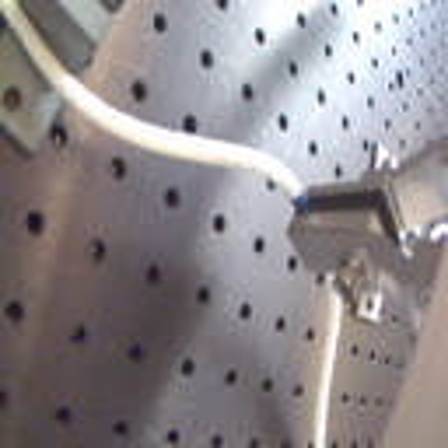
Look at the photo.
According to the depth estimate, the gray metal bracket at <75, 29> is 9.4 centimetres from the camera.
